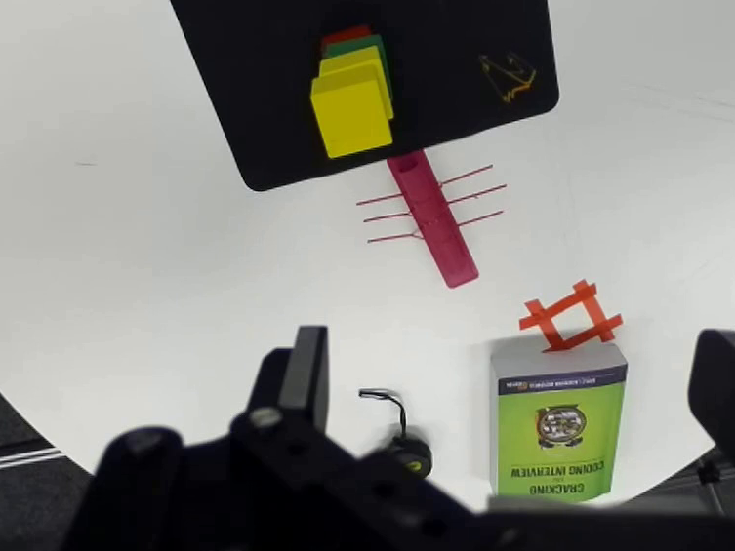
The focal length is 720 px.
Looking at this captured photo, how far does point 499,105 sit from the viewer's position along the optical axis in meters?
0.773

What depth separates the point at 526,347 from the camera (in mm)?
942

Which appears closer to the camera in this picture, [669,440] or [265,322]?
[265,322]

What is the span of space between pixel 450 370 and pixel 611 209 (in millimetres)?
298

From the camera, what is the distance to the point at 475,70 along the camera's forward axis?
0.750 metres

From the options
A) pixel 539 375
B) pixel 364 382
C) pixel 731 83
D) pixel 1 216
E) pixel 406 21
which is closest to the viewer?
pixel 406 21

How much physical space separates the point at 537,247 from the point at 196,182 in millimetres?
410

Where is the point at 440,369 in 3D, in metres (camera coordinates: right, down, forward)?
(0.099, 0.126, 0.961)

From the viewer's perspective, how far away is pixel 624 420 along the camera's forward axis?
3.339ft

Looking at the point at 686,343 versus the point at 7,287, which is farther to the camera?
the point at 686,343

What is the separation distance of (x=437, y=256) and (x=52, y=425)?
1.901 feet

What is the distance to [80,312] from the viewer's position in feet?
2.933

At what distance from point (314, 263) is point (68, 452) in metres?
0.464

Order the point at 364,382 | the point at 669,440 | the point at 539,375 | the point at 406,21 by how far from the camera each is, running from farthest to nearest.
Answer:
the point at 669,440
the point at 364,382
the point at 539,375
the point at 406,21

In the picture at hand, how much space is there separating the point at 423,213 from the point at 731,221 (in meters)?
0.380

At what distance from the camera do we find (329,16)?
71.4 cm

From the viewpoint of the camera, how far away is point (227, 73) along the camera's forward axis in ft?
2.435

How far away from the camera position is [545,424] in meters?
0.922

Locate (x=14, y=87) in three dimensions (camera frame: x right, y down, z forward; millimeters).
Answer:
(-363, -194, 745)

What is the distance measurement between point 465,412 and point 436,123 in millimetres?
427

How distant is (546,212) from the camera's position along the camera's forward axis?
2.764 ft

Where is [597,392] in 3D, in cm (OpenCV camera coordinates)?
(29.4, 14.9, 90.3)
